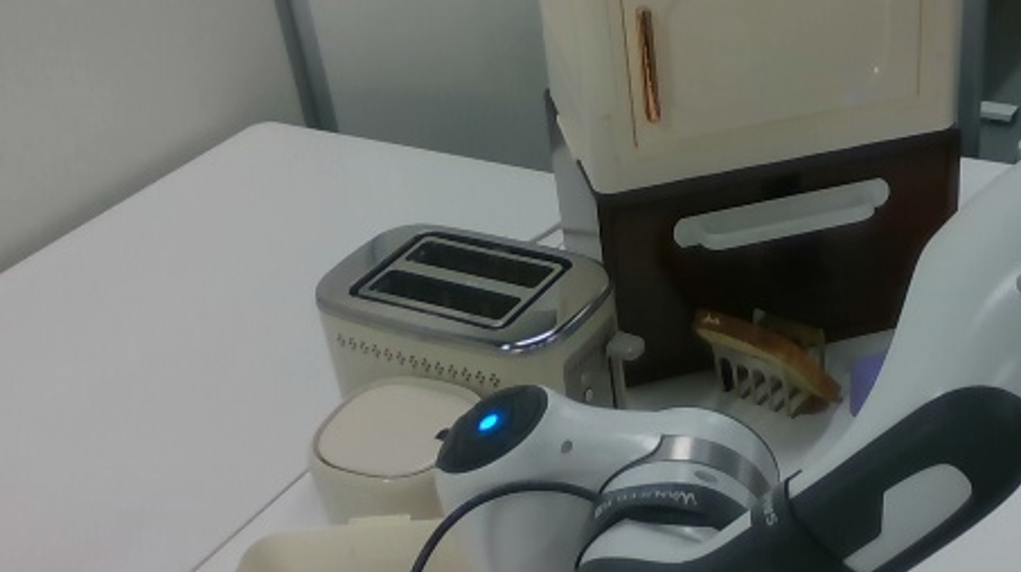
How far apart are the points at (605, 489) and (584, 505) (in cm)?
1.7
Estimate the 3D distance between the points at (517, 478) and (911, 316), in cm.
22.1
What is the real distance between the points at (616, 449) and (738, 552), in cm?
12.0
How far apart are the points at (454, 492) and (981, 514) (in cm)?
27.0
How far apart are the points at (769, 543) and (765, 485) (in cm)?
11.7
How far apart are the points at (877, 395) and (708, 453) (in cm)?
13.3
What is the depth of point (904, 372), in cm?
58.6
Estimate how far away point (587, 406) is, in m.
0.727
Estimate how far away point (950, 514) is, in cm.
58.3
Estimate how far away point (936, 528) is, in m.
0.587
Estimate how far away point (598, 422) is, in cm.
71.4
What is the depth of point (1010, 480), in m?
0.579
